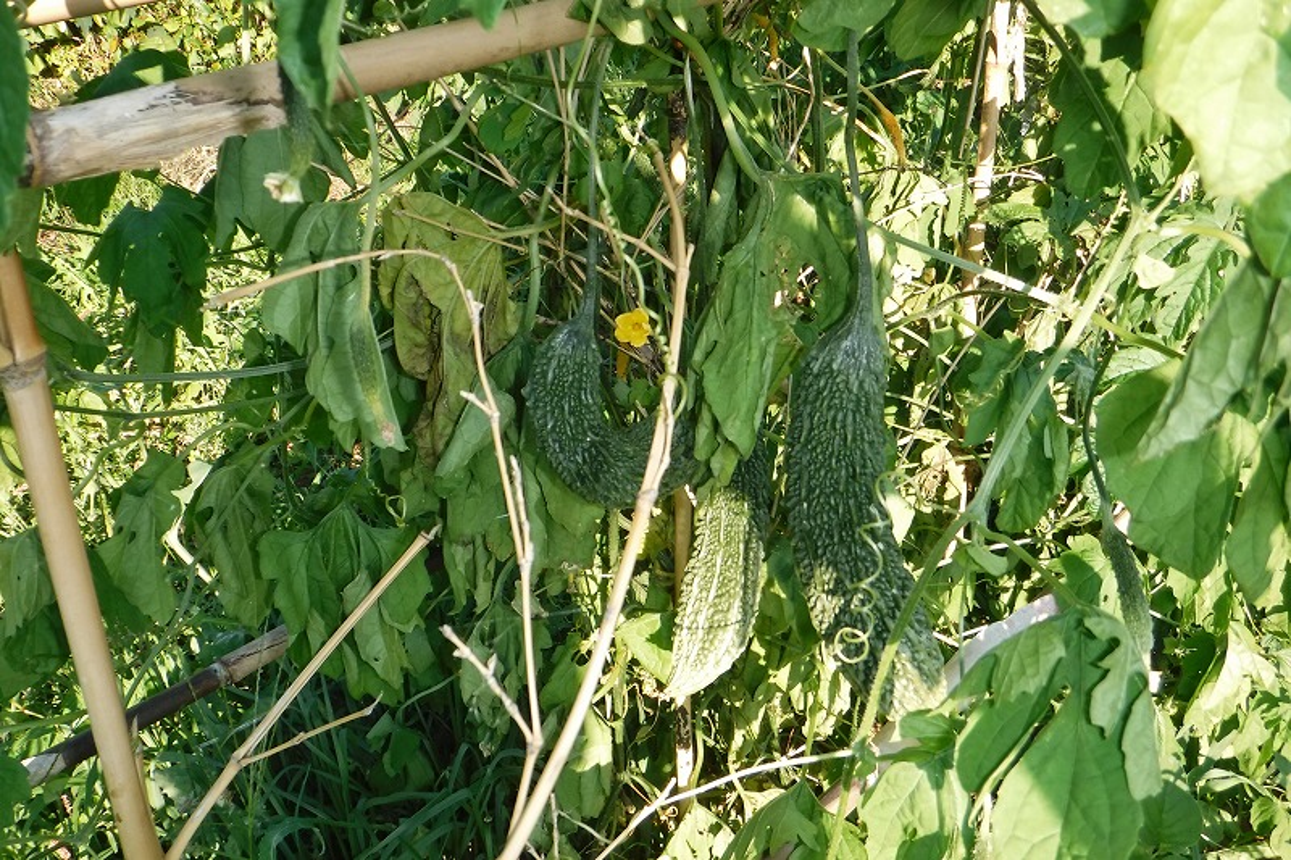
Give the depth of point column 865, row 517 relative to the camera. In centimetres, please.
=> Somewhere near 97.7 centimetres.
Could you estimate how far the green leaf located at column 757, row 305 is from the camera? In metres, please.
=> Looks like 0.978 metres.
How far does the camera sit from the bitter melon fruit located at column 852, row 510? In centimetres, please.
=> 98.2 centimetres, roughly.
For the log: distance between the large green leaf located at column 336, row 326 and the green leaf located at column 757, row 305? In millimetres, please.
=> Around 225 millimetres, point to point.
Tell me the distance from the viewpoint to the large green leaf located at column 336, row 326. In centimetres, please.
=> Close to 98.7 centimetres.
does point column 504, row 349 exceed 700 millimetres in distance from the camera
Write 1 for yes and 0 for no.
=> 1
